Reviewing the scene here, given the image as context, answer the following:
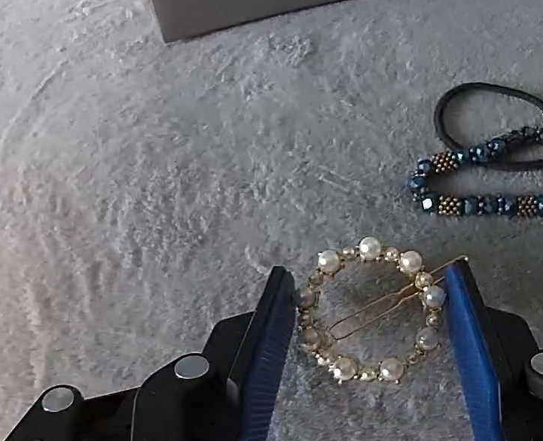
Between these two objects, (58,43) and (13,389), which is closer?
(13,389)

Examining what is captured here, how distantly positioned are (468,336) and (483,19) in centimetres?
18.3

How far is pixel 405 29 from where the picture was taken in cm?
20.2

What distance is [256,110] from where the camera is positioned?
0.184 meters

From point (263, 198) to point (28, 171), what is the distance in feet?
0.356

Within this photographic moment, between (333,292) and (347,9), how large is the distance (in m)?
0.155

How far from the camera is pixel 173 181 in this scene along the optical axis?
17.0cm

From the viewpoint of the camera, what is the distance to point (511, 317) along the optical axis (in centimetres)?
8.6

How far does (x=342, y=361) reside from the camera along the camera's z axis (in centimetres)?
12.0

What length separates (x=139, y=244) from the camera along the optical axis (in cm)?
15.7

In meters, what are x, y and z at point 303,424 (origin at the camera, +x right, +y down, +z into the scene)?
(0.006, 0.055, 0.117)

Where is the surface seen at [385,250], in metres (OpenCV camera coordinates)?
(0.032, 0.009, 0.127)

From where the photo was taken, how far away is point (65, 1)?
267 mm

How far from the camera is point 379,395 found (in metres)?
0.119

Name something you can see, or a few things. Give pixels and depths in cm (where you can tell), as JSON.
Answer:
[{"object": "blue beaded bracelet", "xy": [504, 187]}, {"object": "black hair tie", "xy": [493, 120]}, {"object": "grey bedspread", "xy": [34, 195], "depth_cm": 17.7}, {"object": "round pearl hair clip", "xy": [369, 320], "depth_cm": 12.5}]

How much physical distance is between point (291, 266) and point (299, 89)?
0.264 feet

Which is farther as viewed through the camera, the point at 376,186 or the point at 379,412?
the point at 376,186
